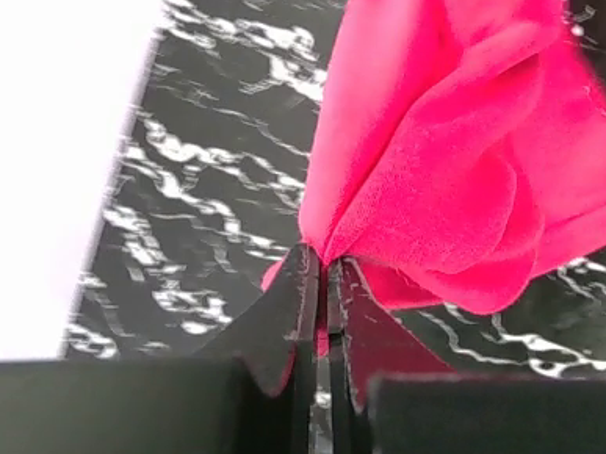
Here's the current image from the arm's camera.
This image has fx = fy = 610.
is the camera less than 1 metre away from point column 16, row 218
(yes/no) Yes.
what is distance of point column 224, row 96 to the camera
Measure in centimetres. 62.6
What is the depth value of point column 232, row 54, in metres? 0.619
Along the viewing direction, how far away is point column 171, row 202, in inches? 26.5
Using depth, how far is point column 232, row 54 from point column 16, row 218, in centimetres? 29.0
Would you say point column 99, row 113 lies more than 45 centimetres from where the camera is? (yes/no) Yes.
